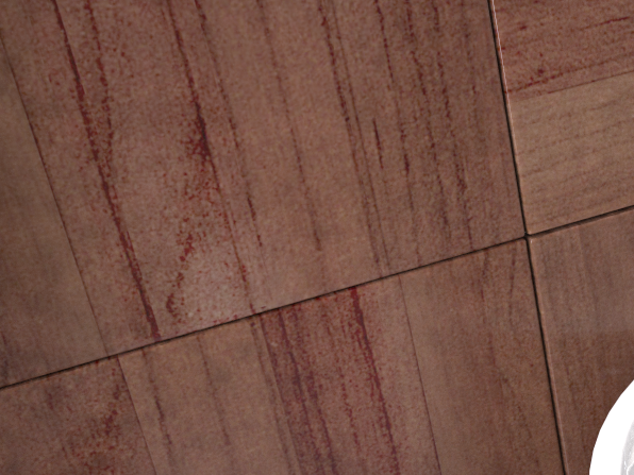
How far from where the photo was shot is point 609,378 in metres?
0.56

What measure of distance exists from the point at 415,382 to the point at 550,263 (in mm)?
104

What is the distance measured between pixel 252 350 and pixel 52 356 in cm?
10

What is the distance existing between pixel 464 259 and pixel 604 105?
116 millimetres

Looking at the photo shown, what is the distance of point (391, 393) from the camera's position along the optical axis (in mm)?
539

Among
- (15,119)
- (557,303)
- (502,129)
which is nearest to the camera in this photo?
(15,119)

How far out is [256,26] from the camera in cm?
47

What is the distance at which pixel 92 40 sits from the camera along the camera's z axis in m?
0.46

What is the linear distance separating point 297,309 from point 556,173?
0.54 ft

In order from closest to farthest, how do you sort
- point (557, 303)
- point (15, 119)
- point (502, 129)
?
1. point (15, 119)
2. point (502, 129)
3. point (557, 303)

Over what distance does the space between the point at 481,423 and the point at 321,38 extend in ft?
0.80

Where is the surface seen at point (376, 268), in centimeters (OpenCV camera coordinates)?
(3, 2, 52)

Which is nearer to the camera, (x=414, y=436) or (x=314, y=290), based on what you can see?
(x=314, y=290)

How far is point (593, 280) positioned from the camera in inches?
21.4

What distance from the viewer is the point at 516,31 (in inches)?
19.5

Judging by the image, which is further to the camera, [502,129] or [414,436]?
[414,436]

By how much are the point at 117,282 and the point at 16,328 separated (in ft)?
0.18

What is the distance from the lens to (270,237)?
500 millimetres

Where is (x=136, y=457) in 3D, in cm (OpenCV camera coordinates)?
(-10, 12, 52)

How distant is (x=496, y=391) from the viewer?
55 cm

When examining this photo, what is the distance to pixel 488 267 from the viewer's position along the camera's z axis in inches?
20.8

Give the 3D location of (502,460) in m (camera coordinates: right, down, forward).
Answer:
(0.11, 0.14, 0.57)
